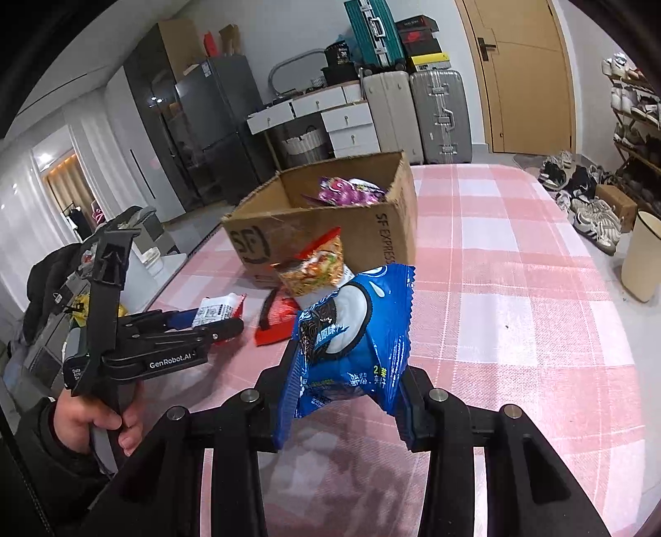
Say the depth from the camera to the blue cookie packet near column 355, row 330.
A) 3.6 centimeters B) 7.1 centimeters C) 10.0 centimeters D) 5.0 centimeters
C) 10.0 centimeters
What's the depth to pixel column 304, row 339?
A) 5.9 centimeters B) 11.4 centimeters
B) 11.4 centimeters
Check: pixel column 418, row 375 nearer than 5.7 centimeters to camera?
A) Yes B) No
B) No
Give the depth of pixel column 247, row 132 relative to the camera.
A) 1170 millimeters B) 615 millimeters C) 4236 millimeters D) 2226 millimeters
D) 2226 millimeters
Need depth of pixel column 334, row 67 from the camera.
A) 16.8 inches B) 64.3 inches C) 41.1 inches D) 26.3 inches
B) 64.3 inches
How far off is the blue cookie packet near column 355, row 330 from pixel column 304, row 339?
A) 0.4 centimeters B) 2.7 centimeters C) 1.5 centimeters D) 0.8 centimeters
B) 2.7 centimeters
